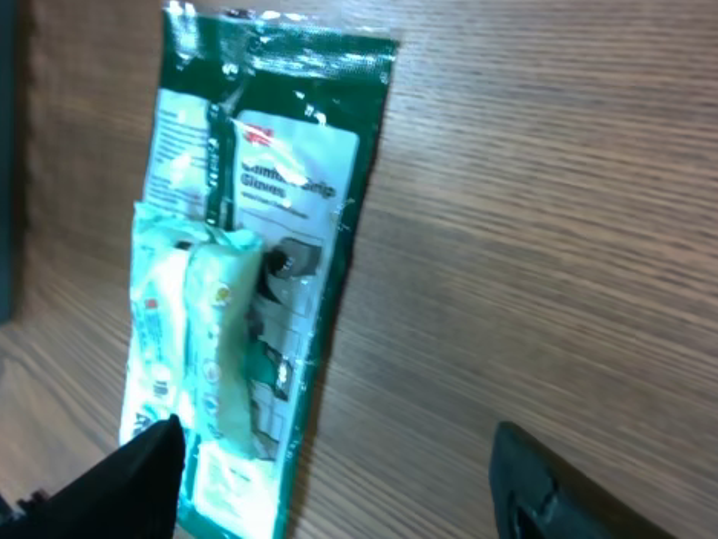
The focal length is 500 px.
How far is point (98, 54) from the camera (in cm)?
31.3
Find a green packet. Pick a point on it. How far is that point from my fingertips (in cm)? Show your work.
Where the fingertips would meet: pixel (335, 444), depth ≈ 9.5 cm
Green packet: pixel (274, 80), depth ≈ 22.9 cm
Forward = object depth - fingertip depth = 22.9 - 9.5 = 13.4 cm
Right of the fingertips ≈ -2.8 cm
Down from the fingertips ≈ -11.9 cm
Straight-line distance = √(forward² + right² + down²) = √(13.4² + (-2.8)² + (-11.9)²) = 18.1 cm
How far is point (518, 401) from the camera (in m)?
0.193
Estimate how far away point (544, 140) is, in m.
0.174
